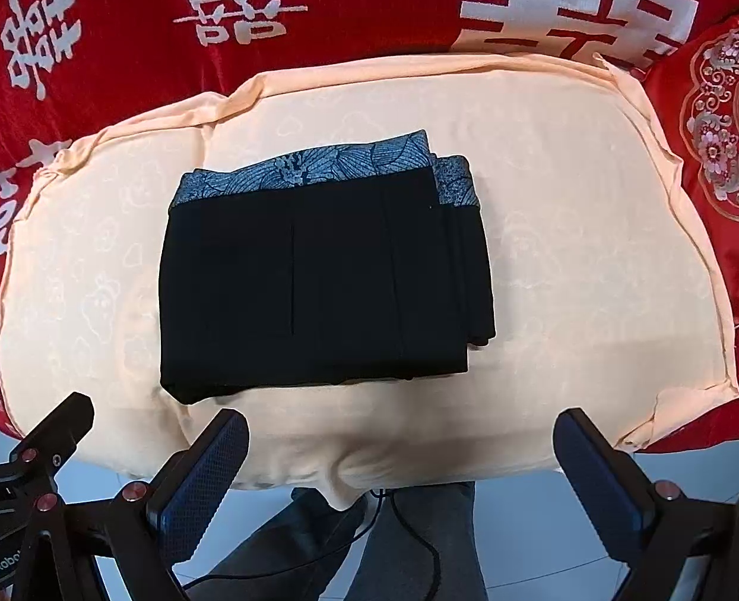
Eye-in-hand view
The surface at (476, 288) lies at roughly 28.3 cm from the camera.
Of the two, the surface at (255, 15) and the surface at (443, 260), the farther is the surface at (255, 15).
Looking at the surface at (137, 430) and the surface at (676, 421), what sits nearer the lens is the surface at (676, 421).
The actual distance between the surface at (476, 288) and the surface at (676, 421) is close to 30.9 cm.
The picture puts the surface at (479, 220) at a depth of 29.5 cm.
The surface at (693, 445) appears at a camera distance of 33.3 cm.
